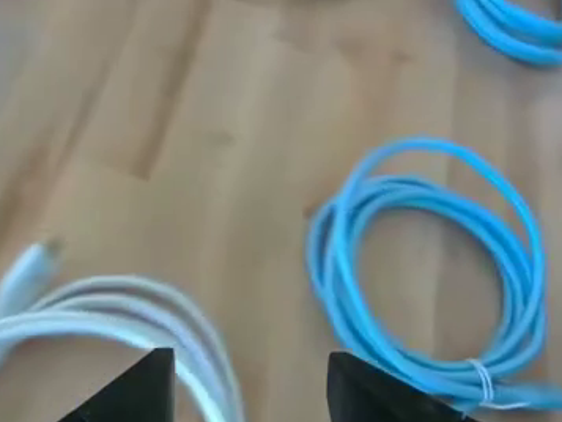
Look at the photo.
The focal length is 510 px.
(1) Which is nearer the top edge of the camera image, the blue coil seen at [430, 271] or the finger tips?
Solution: The blue coil seen at [430, 271]
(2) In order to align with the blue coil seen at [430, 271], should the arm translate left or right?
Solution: right
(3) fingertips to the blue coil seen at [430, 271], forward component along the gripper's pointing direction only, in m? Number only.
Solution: 0.192
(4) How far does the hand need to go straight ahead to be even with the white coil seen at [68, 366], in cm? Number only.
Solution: 10.5
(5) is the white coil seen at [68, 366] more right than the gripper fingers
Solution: No
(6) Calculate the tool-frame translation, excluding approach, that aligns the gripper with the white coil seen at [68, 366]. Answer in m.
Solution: left by 0.072 / down by 0.057
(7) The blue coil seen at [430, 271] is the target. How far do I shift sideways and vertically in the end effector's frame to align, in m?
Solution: right by 0.123 / down by 0.041
